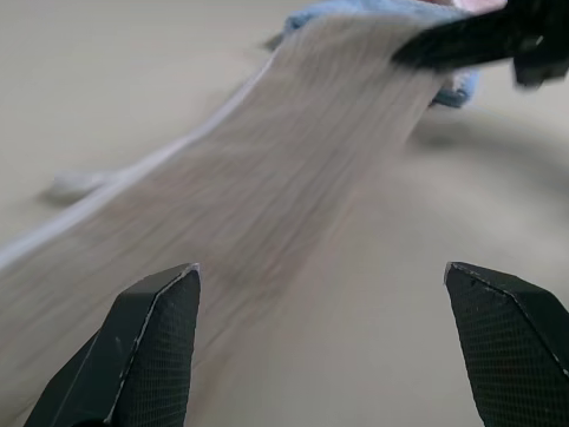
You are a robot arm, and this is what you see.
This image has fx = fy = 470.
point x=39, y=419 vs point x=485, y=321 nearer camera	point x=39, y=419
point x=494, y=380 camera range (mm)	80
point x=562, y=425 distance to camera (mm)	61
point x=115, y=382 camera distance (mm)	59
